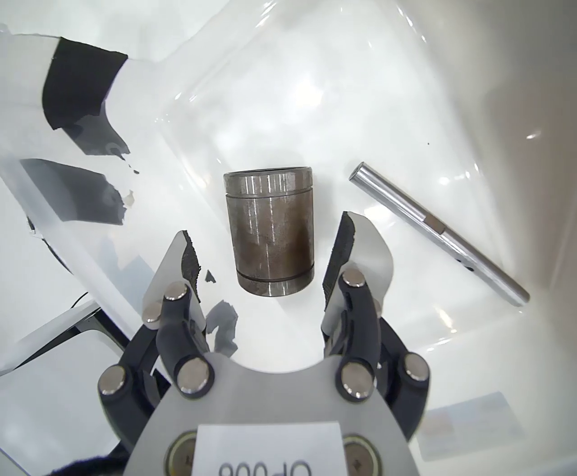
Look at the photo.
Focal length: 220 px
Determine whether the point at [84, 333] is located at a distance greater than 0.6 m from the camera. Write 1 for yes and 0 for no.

0

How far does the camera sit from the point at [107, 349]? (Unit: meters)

0.356 m.

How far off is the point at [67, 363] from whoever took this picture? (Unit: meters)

0.297 m.

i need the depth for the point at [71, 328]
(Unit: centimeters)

35.8 cm.

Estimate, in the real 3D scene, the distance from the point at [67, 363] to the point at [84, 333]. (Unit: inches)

2.3 in.

